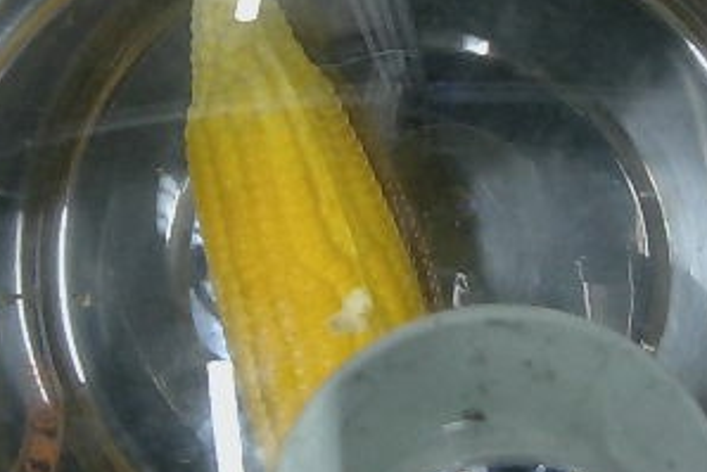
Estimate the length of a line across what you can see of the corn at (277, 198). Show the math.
Physical size: about 4.2 cm
Edge pixels: (197, 218), (375, 176)
Size in the image = sqrt((375 - 197)^2 + (218 - 176)^2) = 183 px
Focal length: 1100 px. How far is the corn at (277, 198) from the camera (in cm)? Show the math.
Depth = focal length * physical size / size in the image = 1100 * 4.2 / 183 = 25.2 cm
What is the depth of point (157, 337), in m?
0.263
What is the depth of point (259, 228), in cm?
24.7
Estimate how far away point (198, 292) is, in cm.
26.7
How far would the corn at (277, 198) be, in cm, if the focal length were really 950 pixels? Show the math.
Depth = focal length * physical size / size in the image = 950 * 4.2 / 183 = 21.8 cm
